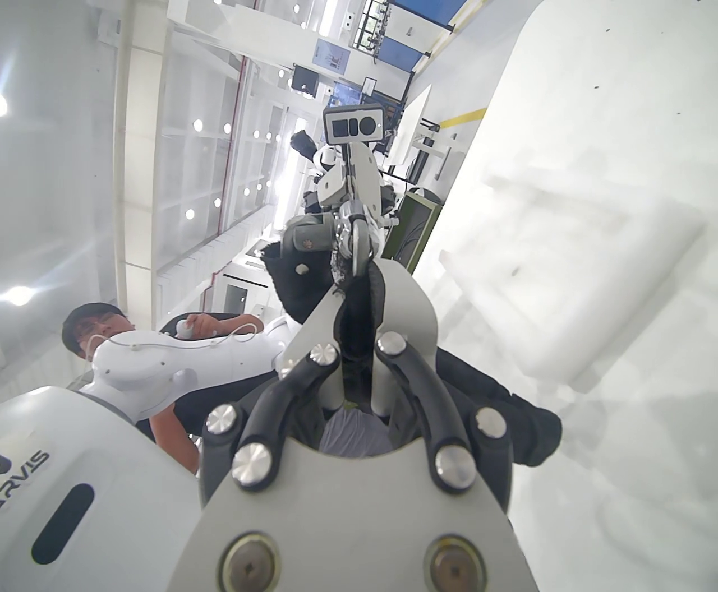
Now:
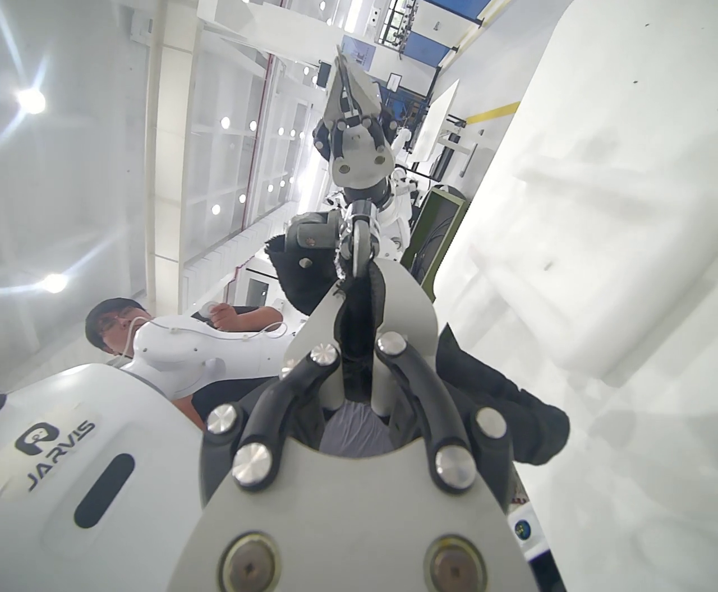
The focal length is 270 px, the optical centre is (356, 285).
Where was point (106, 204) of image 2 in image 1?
[71, 211]
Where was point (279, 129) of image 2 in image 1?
[254, 131]
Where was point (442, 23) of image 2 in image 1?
[415, 29]
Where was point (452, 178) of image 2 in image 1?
[428, 181]
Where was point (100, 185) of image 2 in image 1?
[65, 191]
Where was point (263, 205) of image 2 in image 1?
[239, 209]
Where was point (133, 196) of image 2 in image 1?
[101, 202]
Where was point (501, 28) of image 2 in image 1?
[472, 34]
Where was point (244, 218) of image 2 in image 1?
[220, 223]
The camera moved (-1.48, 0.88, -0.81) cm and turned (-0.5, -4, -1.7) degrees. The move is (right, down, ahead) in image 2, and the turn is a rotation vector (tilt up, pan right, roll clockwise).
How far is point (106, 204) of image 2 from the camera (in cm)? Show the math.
Match in image 1: (71, 211)
Lens distortion: too large to triangulate
Estimated depth ~ 368.0 cm
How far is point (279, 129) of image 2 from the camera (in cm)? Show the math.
Match in image 1: (254, 131)
Lens distortion: small
Corrected for the turn = (254, 131) rotated by (0.5, 4, 1.7) degrees = (279, 129)
Disparity in x = 279 - 279 = 0 px, too small to triangulate
Estimated depth ~ 635.6 cm
